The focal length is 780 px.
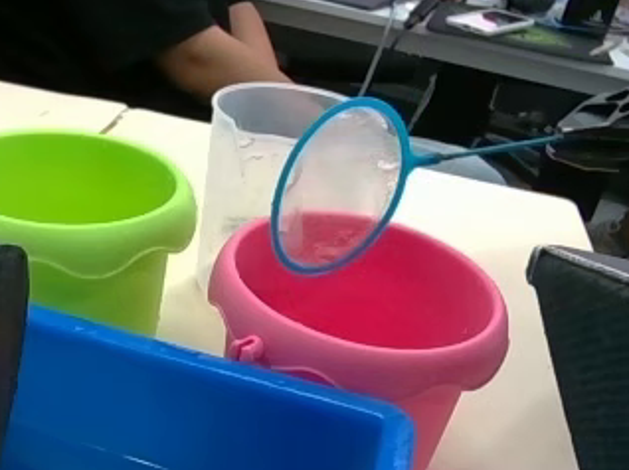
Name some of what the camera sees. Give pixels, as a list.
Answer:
- desk [461, 46]

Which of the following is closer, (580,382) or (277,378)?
(580,382)

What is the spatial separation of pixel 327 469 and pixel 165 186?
0.162 meters

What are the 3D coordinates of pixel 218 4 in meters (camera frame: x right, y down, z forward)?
(-0.138, -0.322, 1.113)

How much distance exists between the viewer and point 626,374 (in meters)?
0.081

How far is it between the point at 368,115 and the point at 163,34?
633mm

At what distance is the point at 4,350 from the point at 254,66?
892mm

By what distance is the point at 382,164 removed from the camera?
1.107 feet

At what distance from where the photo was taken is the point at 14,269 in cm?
9.1

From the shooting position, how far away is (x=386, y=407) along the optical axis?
259mm

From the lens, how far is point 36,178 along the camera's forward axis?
1.227 feet

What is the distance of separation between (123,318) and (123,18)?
2.151 feet

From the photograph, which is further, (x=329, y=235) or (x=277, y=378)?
(x=329, y=235)

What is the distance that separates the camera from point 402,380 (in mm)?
276

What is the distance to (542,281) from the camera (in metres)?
0.101

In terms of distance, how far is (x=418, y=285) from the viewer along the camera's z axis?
0.348 metres

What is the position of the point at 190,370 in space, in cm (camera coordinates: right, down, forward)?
(-4.3, 4.6, 26.1)

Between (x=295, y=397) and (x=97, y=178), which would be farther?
(x=97, y=178)
